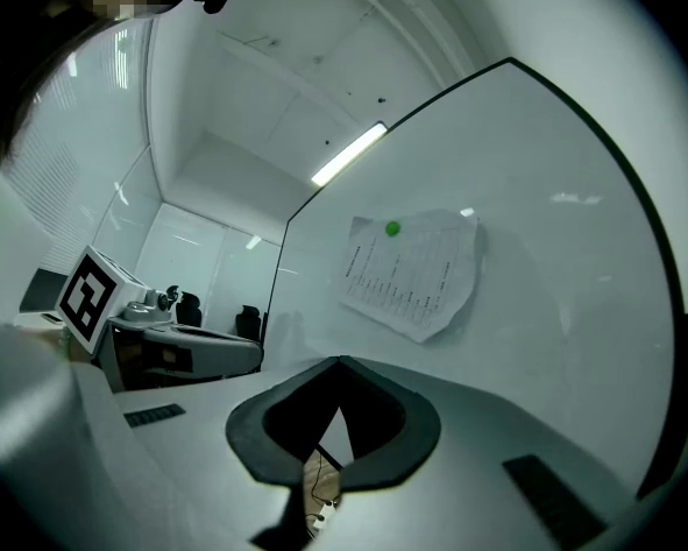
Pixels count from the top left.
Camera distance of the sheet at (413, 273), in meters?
0.284
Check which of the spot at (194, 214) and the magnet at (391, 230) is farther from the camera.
spot at (194, 214)
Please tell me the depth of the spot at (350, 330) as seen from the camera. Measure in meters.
0.366
